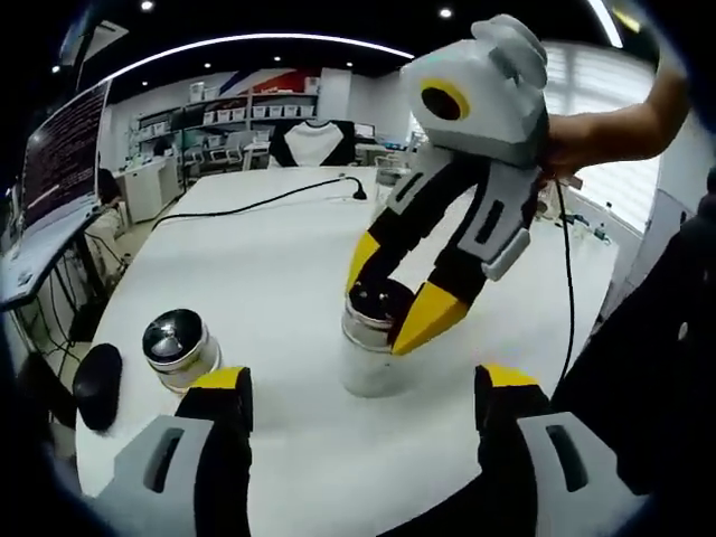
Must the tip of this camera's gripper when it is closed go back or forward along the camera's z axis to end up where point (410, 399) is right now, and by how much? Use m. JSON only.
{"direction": "forward", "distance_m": 0.042}

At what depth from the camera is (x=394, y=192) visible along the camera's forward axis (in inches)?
6.30

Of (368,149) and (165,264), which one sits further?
(368,149)

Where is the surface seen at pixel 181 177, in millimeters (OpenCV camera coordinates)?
(-3304, -1595, 3037)

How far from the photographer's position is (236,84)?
127.03 inches

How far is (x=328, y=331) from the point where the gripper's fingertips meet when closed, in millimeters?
105

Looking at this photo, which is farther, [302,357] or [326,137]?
[326,137]

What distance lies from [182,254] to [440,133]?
1.305 feet

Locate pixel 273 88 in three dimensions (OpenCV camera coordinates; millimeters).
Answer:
(-1920, -3684, 3585)

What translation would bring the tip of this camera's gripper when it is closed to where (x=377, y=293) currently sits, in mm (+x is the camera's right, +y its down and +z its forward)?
(10, -34, 17)

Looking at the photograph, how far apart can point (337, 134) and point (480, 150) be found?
47.91 inches

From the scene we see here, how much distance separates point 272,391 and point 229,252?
9.75 inches

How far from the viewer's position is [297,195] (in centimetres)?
60.6

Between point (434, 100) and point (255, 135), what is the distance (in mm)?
4568

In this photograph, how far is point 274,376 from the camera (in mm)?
171

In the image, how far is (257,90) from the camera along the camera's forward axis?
3.469m

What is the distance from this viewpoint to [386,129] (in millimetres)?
4412

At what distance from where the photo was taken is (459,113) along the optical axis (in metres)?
0.093

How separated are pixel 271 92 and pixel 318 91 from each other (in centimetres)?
100.4

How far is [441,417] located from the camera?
0.152 m

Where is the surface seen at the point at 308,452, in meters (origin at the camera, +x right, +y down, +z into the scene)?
(-0.040, 0.128, 0.121)

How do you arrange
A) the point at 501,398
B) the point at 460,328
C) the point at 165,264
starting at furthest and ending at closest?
the point at 165,264 → the point at 460,328 → the point at 501,398

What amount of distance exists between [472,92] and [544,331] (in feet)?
0.988

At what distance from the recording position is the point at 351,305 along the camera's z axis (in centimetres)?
13.3

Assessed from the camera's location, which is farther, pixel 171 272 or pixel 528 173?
pixel 171 272

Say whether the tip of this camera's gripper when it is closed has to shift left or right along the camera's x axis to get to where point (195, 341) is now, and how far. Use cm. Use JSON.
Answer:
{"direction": "left", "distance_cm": 8.4}

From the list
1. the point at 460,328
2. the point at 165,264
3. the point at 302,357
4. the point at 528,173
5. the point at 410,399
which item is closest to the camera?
the point at 528,173
